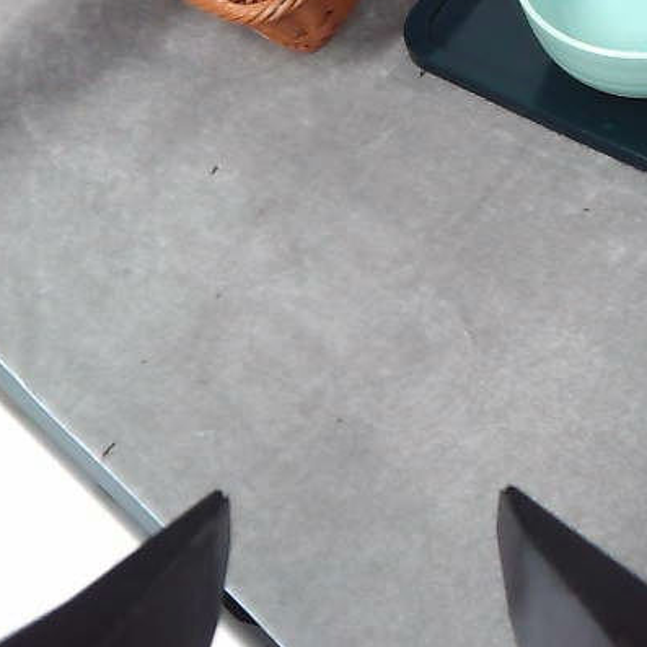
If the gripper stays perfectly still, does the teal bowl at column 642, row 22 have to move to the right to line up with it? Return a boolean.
False
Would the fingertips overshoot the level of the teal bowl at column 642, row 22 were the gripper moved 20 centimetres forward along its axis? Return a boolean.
False
